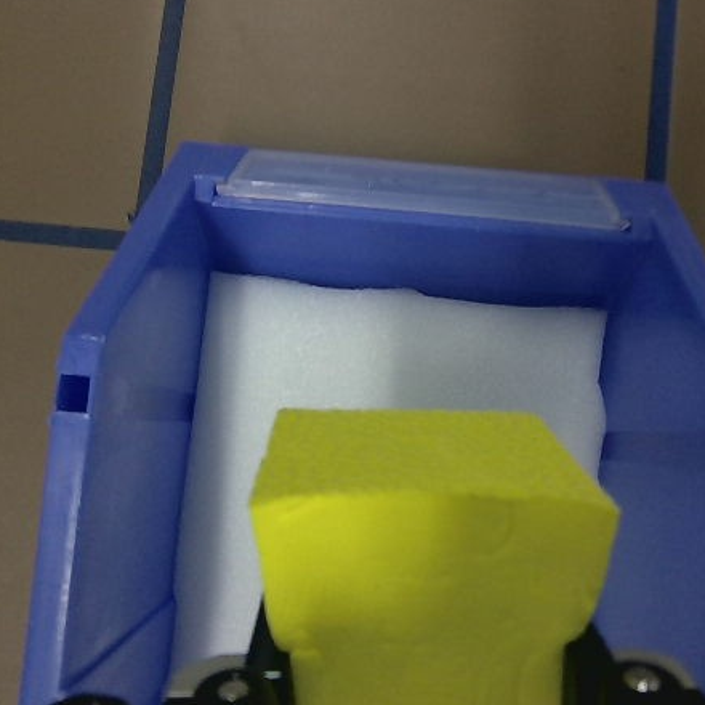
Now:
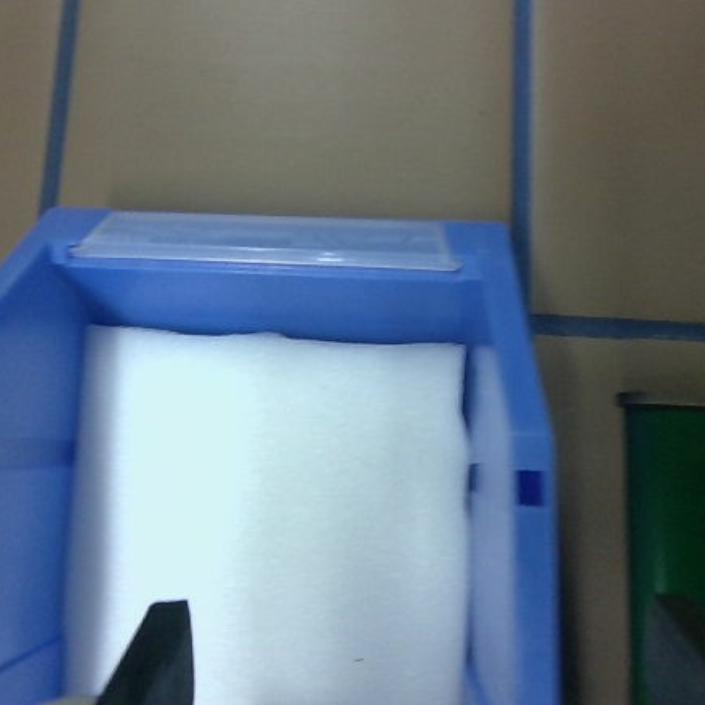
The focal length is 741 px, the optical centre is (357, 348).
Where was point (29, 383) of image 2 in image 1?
[170, 329]
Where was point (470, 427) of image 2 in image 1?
[609, 395]
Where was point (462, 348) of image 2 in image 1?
[603, 313]
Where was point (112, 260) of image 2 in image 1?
[258, 201]
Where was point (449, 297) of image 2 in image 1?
[611, 259]
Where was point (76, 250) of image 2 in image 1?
[221, 188]
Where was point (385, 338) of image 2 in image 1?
[525, 300]
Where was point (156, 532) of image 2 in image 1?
hidden
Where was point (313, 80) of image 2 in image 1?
[440, 26]
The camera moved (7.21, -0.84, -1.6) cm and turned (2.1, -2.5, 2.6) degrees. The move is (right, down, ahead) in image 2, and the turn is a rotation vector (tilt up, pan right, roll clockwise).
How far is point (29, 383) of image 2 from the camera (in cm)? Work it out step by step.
Same point in image 1: (170, 329)
Lens distortion: small
With the camera's turn undone = (170, 329) rotated by (-2.1, 2.5, -2.6) degrees = (204, 364)
Disparity in x = 204 - 29 = 175 px
Pixels from centre = 204 - 357 = -153 px
Depth = (focal length * move right - pixels from centre * move ahead) / disparity = (741 * 7.21 - (-153) * (-1.6)) / 175 = (5342.61 - 244.8) / 175 = 5097.81 / 175 = 29.1 cm
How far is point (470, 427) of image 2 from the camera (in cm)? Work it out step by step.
Same point in image 1: (609, 395)
Lens distortion: small
With the camera's turn undone = (609, 395) rotated by (-2.1, 2.5, -2.6) degrees = (649, 411)
Disparity in x = 649 - 470 = 179 px
Pixels from centre = 649 - 357 = 292 px
Depth = (focal length * move right - pixels from centre * move ahead) / disparity = (741 * 7.21 - 292 * (-1.6)) / 179 = (5342.61 - (-467.2)) / 179 = 5809.81 / 179 = 32.5 cm
